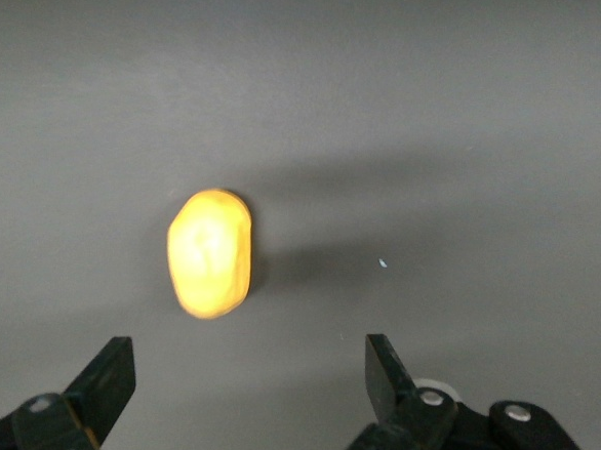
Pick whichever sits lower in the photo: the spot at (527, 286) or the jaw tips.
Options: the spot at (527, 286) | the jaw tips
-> the jaw tips
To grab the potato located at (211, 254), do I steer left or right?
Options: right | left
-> left
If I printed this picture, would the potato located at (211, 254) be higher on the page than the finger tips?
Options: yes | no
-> yes
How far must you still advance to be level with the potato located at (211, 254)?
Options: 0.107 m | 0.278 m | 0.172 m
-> 0.107 m
